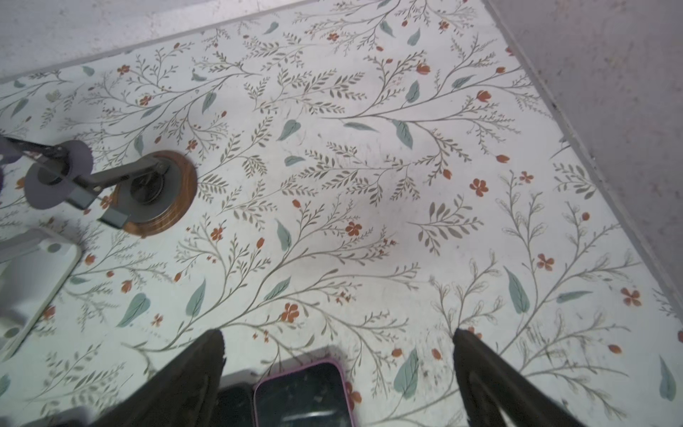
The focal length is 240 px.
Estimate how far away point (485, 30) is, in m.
0.295
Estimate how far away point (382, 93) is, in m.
0.280
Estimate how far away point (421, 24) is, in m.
0.310
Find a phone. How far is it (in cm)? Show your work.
Pixel: (300, 397)
Opposite edges: (254, 393), (345, 393)
Apparent span = 345 − 254 = 91 px
Real span ≈ 7.1 cm
Depth = focal length × real span ÷ apparent span = 240 × 7.1 ÷ 91 = 18.7 cm
